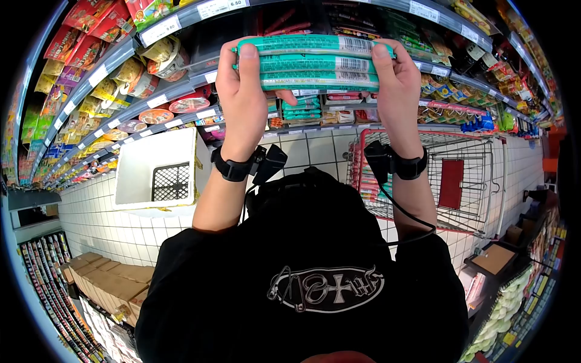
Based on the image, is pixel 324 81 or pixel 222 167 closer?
pixel 324 81

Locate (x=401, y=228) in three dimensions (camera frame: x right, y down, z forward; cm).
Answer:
(22.5, 9.5, 31.2)

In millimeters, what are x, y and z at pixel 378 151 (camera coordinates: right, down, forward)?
(128, -41, 238)

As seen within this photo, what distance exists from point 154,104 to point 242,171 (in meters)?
0.60

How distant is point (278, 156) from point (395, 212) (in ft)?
0.81

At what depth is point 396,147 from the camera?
22.5 cm

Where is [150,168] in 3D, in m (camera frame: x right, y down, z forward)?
(-1.097, -0.104, 1.216)

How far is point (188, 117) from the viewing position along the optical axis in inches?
31.57

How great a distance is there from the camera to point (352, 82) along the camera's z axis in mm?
180

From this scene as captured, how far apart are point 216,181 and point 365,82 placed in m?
0.24

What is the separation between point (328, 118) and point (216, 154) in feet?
3.72

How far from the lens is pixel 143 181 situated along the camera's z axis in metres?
1.20

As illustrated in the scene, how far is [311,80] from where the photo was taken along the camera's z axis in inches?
7.17

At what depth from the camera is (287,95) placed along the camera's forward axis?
0.663 ft

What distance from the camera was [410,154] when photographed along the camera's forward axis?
0.21 metres

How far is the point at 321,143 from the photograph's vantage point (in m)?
1.45

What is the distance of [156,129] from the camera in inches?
32.65

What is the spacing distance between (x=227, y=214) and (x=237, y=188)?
1.92 inches

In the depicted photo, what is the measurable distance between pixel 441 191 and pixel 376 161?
36.19 inches
